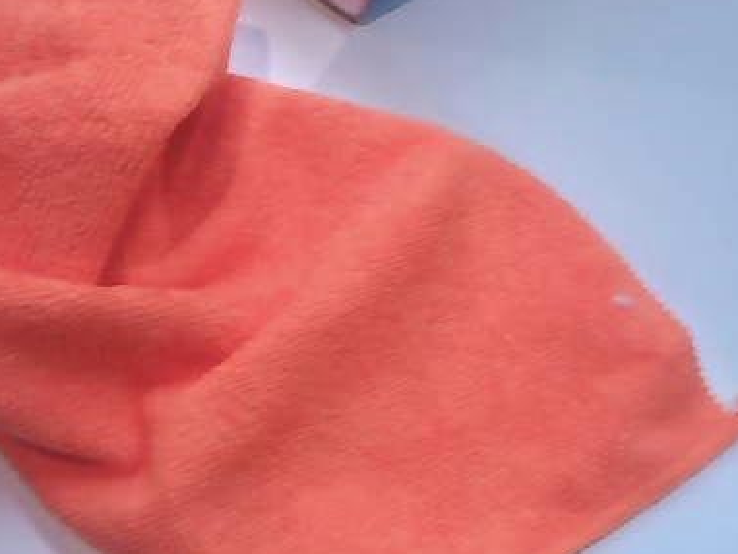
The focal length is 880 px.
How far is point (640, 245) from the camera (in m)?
0.274
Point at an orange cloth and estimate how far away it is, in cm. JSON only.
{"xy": [297, 349], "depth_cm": 21.6}
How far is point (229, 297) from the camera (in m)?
0.223
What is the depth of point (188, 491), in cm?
20.2
